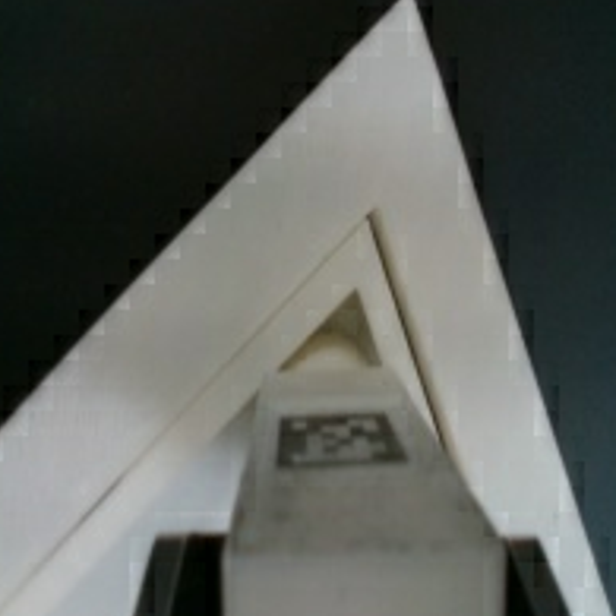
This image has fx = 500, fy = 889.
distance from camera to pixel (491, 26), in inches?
I'd estimate 5.5 in.

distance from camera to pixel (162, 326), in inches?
I'd estimate 4.6 in.

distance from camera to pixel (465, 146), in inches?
I'd estimate 5.5 in.

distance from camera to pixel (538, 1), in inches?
I'd estimate 5.4 in.

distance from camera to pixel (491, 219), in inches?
I'd estimate 5.6 in.

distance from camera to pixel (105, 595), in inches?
I'd estimate 5.9 in.

